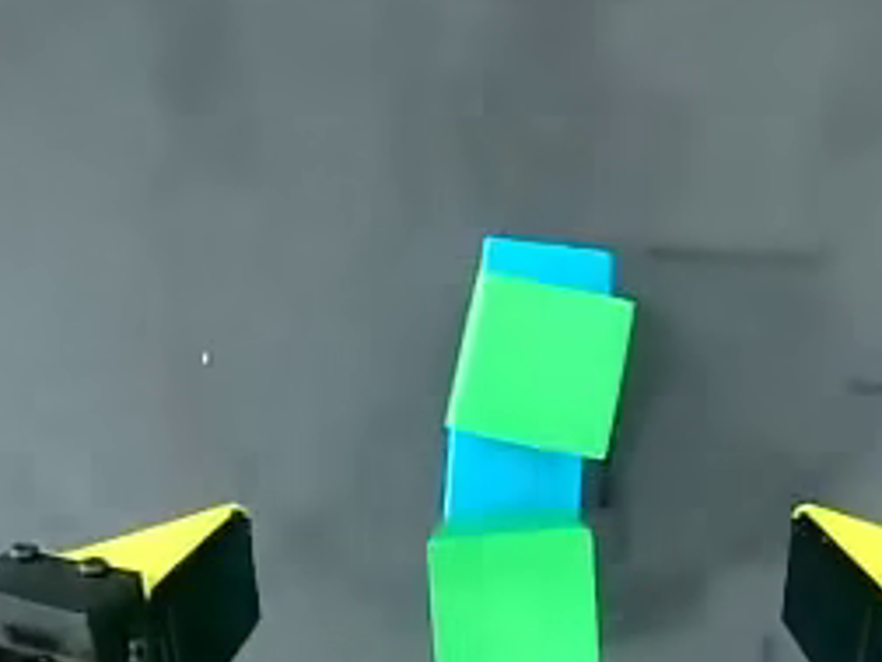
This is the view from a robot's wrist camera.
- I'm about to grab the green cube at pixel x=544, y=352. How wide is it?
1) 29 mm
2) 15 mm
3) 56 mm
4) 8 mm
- 1)
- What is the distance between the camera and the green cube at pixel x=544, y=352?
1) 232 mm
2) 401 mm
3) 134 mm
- 3)
